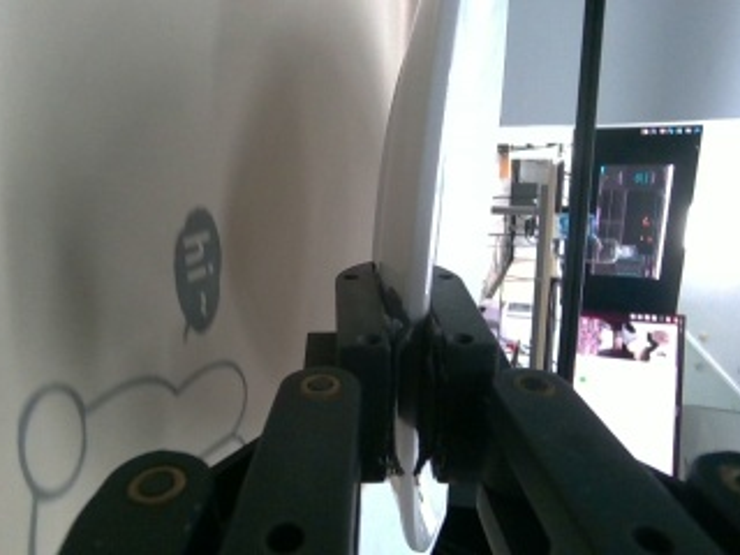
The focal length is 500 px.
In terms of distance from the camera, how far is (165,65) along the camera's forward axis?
0.117 metres

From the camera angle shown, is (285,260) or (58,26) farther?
(285,260)

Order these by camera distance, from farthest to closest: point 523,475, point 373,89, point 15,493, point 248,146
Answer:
1. point 373,89
2. point 248,146
3. point 15,493
4. point 523,475

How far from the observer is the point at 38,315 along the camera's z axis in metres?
0.092

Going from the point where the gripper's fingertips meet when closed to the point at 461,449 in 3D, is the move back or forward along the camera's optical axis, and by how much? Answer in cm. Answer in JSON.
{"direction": "back", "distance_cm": 3.1}

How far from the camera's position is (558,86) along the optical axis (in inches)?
43.98

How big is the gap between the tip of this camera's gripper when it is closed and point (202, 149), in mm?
66

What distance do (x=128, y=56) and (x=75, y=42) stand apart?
1.3 centimetres

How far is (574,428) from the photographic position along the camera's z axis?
63 millimetres

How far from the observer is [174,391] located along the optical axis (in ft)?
0.420

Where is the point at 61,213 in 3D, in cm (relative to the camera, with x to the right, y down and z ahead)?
(-6.0, -1.2, 9.5)

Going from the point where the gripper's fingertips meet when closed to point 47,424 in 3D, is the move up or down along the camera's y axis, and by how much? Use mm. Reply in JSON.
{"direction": "down", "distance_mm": 22}

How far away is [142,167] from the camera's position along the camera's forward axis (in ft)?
0.371

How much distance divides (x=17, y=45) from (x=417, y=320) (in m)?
0.086

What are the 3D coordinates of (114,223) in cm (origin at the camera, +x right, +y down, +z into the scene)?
(-5.6, -1.2, 10.7)

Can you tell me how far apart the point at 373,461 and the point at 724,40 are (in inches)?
48.69

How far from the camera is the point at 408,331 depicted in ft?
0.299

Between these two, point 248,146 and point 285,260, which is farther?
point 285,260

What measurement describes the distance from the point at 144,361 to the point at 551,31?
1205mm

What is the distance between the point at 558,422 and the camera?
0.064 metres

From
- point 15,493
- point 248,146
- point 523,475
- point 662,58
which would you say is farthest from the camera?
point 662,58

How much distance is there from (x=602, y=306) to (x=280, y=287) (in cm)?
113.6

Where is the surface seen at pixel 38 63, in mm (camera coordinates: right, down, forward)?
(-61, -39, 89)

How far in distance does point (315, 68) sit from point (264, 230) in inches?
2.72

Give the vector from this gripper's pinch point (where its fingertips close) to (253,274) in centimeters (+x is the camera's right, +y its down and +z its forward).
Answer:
(-4.1, -0.7, 4.5)

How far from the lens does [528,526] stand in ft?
0.217
